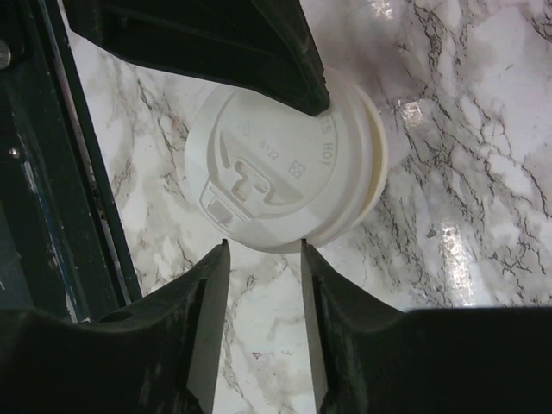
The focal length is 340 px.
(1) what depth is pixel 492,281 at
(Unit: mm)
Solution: Its depth is about 235 mm.
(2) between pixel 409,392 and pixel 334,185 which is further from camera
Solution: Pixel 334,185, by depth.
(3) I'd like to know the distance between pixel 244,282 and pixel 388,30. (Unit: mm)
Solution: I get 228 mm.
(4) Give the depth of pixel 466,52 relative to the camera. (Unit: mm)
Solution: Roughly 222 mm.
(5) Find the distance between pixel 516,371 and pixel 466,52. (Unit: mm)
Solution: approx 248 mm
